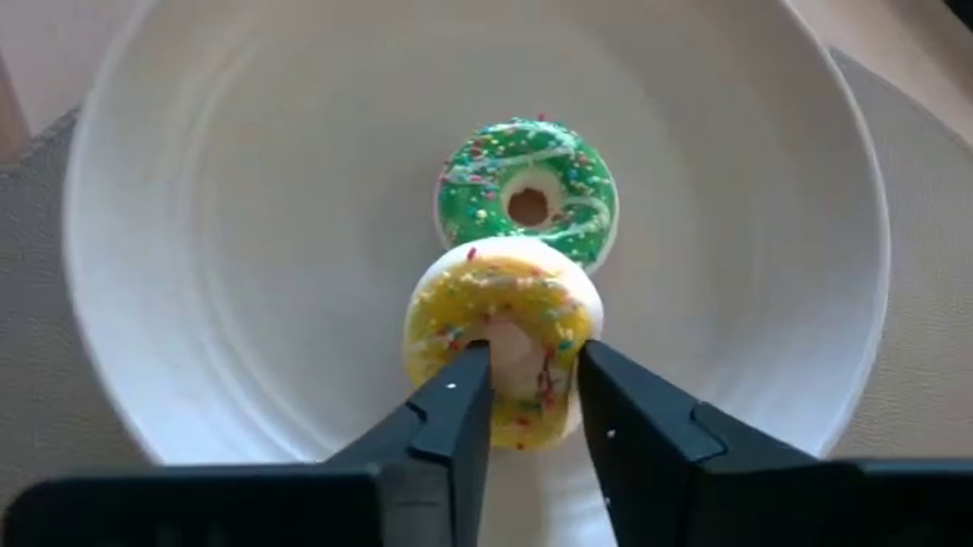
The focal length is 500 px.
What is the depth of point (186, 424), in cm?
10.2
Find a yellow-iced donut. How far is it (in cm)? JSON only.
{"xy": [502, 328], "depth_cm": 10.1}
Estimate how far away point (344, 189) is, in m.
0.14
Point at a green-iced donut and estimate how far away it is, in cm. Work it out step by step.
Position in the image: (529, 192)
Edges: (441, 174), (616, 204)
Span in the image = sqrt((616 - 441)**2 + (204 - 174)**2) = 178 px
Real span ~ 4.7 cm
Distance = focal length * real span / span in the image = 500 * 4.7 / 178 = 13.2 cm
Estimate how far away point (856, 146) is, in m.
0.13
